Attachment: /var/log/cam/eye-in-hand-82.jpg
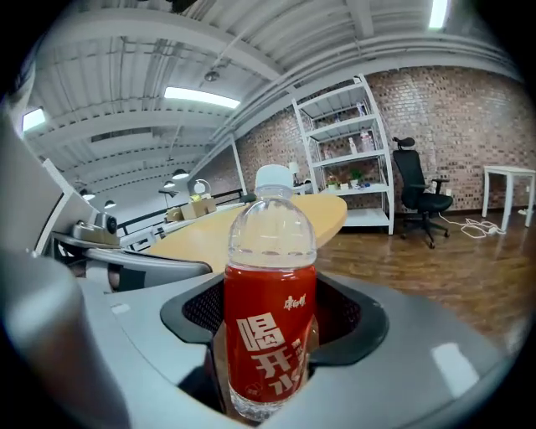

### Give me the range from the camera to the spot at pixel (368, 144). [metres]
1.20 m

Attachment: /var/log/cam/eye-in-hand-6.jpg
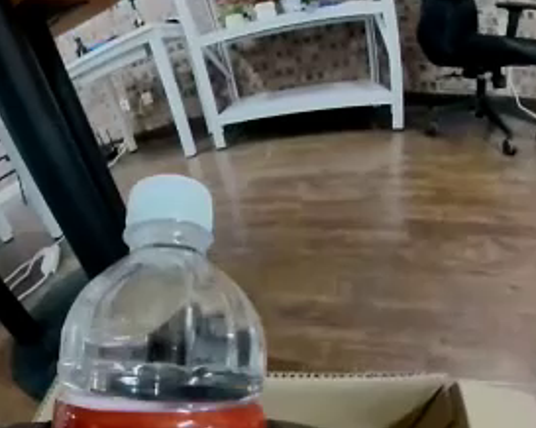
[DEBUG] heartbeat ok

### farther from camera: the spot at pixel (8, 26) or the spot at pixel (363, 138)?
the spot at pixel (363, 138)

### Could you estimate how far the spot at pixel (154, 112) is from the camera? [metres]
2.34 m

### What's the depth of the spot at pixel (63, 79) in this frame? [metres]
0.48 m

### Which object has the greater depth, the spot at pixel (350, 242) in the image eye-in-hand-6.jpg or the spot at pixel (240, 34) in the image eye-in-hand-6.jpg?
the spot at pixel (240, 34) in the image eye-in-hand-6.jpg

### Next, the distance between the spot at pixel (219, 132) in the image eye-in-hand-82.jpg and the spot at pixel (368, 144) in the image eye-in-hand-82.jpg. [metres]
3.49 m

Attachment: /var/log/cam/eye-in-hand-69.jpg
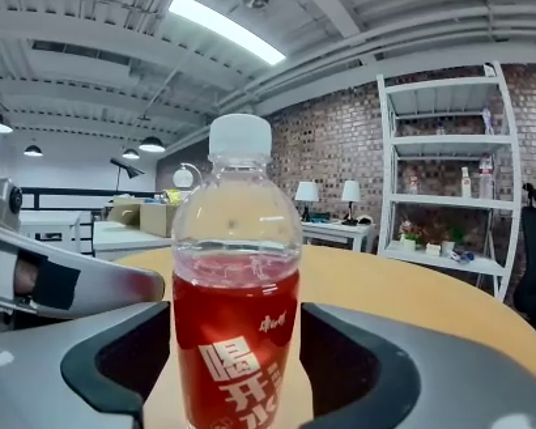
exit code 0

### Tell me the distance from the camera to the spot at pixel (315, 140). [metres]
2.51 m

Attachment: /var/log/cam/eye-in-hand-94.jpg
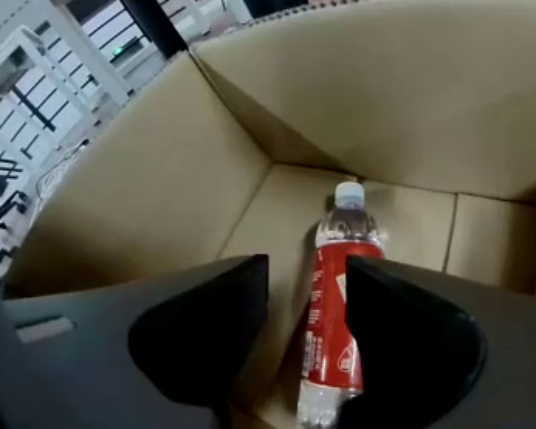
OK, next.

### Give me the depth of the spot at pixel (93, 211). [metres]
0.20 m

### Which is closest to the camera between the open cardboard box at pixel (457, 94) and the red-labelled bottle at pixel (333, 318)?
the open cardboard box

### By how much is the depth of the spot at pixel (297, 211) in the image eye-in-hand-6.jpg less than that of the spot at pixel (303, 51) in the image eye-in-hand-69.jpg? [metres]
1.27 m

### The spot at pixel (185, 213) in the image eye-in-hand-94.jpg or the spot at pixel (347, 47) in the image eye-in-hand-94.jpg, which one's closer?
the spot at pixel (347, 47) in the image eye-in-hand-94.jpg

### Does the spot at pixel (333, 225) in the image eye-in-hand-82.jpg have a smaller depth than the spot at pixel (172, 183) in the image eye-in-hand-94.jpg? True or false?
false

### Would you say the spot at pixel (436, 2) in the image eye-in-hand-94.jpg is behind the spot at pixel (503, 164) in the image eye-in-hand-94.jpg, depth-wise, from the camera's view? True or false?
false

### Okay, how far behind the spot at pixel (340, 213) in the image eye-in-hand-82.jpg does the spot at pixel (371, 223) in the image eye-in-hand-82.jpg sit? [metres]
1.02 m

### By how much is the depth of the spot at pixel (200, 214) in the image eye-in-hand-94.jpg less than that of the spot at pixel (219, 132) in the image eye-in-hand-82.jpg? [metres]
2.75 m

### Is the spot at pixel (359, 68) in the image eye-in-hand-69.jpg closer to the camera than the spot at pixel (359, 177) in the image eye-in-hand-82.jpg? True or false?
false

